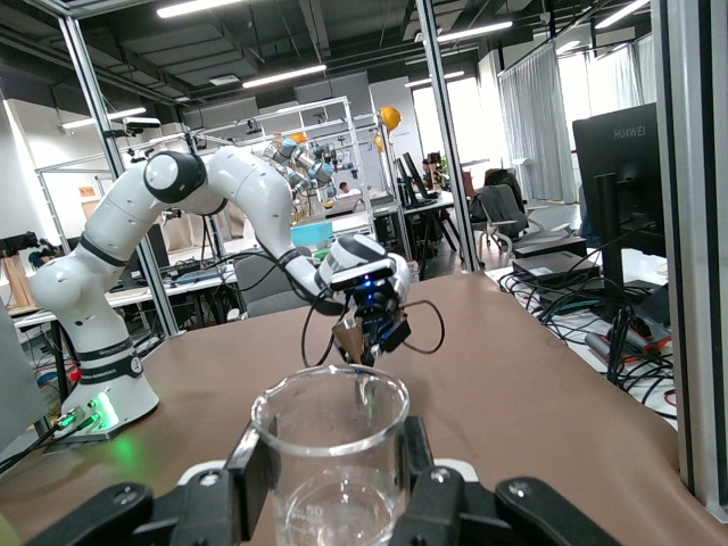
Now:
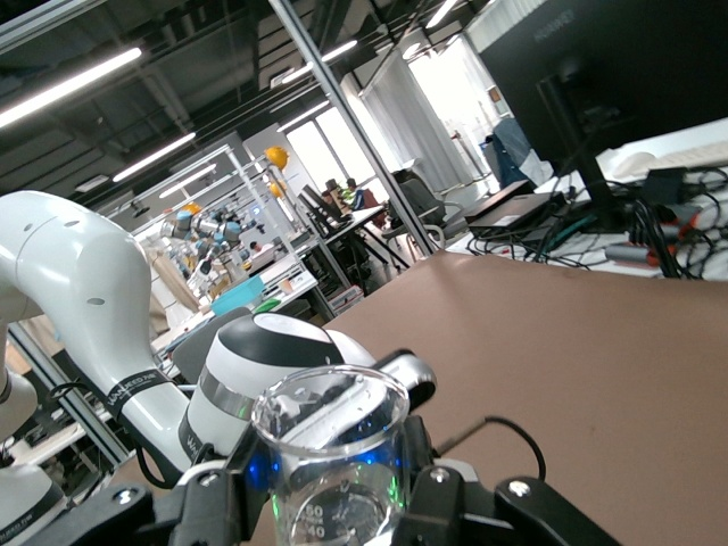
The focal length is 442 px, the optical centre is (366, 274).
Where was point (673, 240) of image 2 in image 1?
[639, 352]
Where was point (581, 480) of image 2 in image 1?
hidden
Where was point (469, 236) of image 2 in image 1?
[509, 269]
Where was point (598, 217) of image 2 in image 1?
[606, 304]
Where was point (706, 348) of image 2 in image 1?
[580, 440]
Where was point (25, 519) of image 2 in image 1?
[109, 352]
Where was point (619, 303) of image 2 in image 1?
[561, 382]
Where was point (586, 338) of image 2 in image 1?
[520, 396]
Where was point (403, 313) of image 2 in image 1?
[420, 313]
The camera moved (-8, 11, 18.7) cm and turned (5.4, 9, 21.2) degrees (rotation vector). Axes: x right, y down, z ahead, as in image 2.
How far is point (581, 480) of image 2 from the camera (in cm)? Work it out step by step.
Match in image 1: hidden, so can't triangulate
Depth ≈ 41.4 cm
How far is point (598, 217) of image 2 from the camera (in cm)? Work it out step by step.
Match in image 1: (606, 304)
Lens distortion: small
Without the rotation = (606, 304) rotated by (-5.4, -9, -21.2) degrees = (527, 271)
Shift in x = 527 - 598 = -71 px
Pixels from centre = 527 - 366 = 161 px
Depth = (focal length · move right - pixels from centre · move ahead) / shift = (442 · (-8) - 161 · 18.7) / (-71) = (-3536 - 3010.7) / (-71) = -6546.7 / (-71) = 92.2 cm
